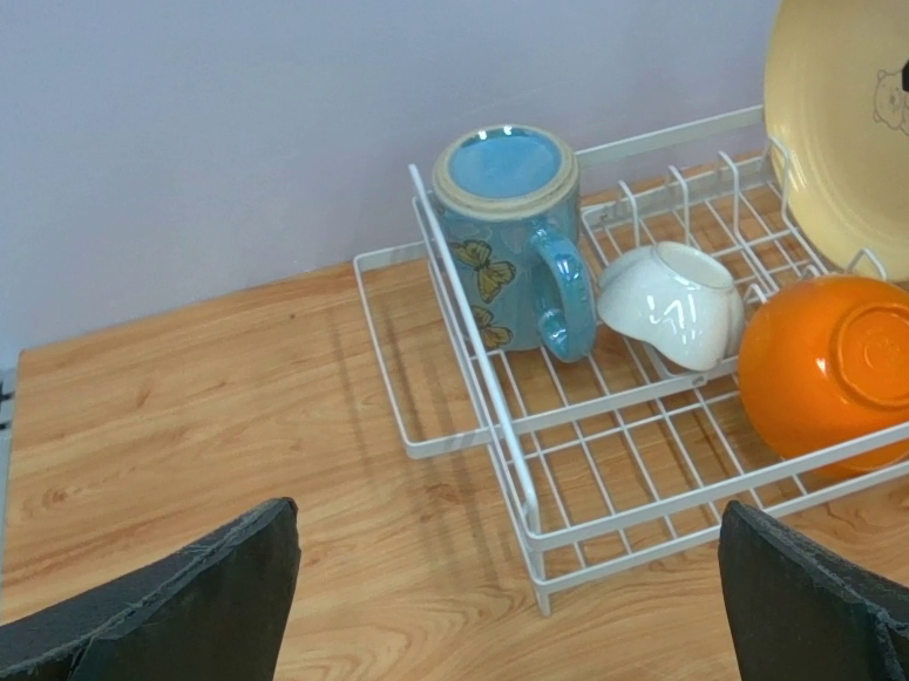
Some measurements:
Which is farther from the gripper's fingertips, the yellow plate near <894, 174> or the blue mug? the yellow plate
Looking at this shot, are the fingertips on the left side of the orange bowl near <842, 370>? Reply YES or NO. YES
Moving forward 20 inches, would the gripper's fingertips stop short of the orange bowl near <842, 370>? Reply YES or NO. NO
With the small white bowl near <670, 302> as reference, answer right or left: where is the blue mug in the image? left
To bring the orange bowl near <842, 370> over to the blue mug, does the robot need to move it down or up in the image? up
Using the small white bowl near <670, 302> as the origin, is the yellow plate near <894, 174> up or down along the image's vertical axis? up
